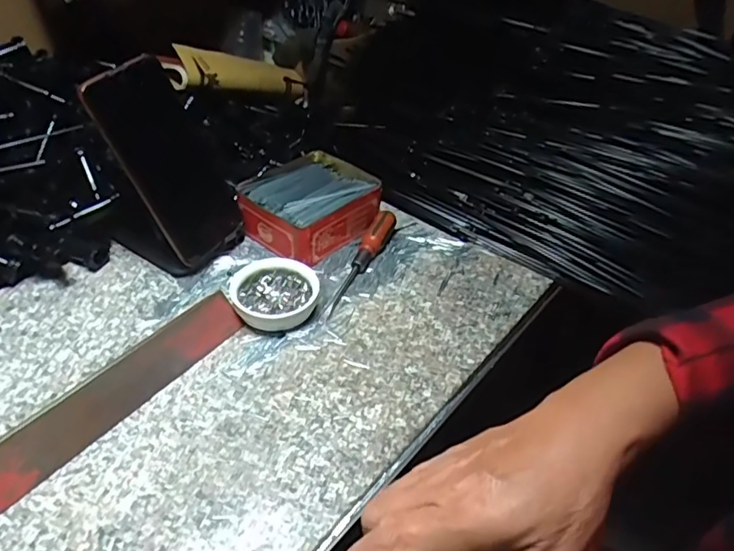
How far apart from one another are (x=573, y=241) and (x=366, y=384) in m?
0.274

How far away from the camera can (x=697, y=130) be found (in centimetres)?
55.5

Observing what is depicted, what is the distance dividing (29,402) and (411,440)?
0.896 feet

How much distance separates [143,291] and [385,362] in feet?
0.739

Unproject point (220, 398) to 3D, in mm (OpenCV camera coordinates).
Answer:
(-107, 90, 402)

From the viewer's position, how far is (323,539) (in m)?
0.330

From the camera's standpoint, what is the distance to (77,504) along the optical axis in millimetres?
336

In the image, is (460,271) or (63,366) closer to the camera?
(63,366)

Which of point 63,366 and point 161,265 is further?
point 161,265

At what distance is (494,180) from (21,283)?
471 mm

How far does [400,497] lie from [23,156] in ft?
1.514

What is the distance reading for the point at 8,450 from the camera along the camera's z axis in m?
0.338

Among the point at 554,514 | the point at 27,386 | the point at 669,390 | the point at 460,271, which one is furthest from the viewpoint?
the point at 460,271

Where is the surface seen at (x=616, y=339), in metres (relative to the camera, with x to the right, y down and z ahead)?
(0.160, 0.041, 0.352)

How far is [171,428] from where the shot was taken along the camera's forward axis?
1.251 feet

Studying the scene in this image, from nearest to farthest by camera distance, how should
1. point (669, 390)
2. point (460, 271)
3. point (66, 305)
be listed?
point (669, 390)
point (66, 305)
point (460, 271)

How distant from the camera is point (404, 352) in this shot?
0.449 m

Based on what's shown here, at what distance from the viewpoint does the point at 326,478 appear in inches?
14.08

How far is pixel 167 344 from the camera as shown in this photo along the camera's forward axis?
413 mm

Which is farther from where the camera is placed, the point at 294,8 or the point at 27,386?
the point at 294,8

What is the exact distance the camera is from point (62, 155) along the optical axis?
526 mm

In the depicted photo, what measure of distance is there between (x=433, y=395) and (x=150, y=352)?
0.213 m

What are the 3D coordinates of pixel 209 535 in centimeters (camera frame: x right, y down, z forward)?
(-9.4, 15.5, 32.6)
